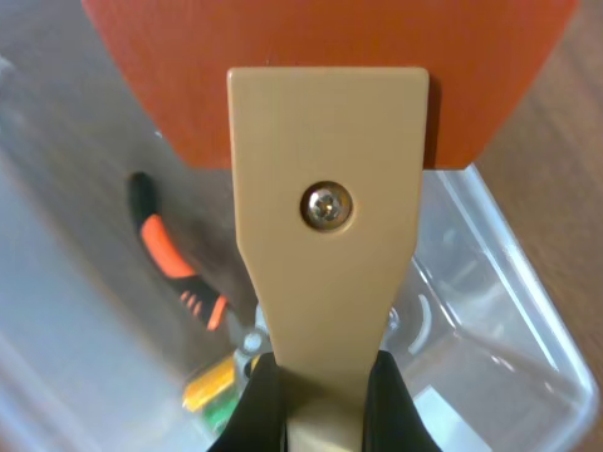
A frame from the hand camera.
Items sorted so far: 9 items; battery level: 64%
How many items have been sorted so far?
9 items
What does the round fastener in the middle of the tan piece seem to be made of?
Shiny metal
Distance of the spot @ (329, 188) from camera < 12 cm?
Yes
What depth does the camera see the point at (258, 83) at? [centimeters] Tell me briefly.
The camera depth at the point at (258, 83) is 7 cm.
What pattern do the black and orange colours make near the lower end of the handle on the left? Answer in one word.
Stripes
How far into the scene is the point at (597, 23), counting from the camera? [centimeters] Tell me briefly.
The camera depth at the point at (597, 23) is 27 cm.
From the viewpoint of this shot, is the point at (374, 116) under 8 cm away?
Yes
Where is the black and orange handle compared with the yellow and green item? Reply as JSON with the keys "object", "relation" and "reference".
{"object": "black and orange handle", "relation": "above and to the left of", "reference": "yellow and green item"}
